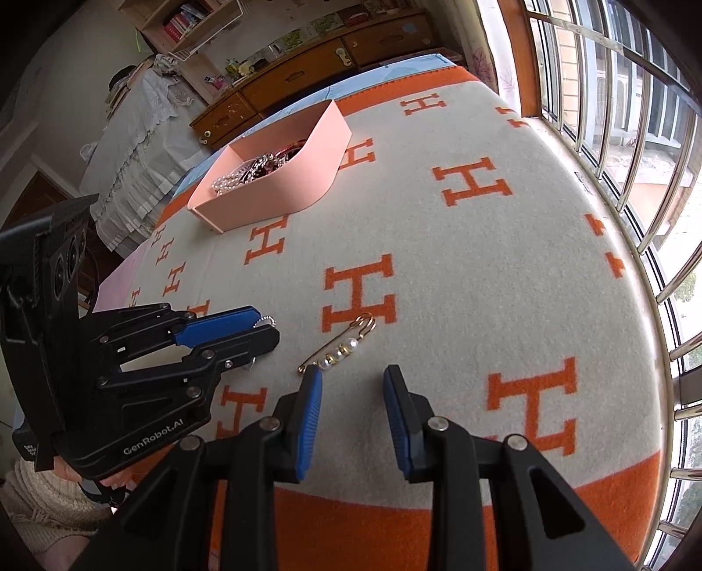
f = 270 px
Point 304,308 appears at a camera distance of 6.8 inches.
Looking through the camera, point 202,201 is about 10.8 inches away.
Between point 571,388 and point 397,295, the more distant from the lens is point 397,295.
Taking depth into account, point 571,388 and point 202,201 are 14.7 inches apart.
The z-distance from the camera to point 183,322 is 5.8 inches.
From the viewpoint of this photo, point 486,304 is 4.8 inches away.
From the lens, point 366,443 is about 4.7 inches away.
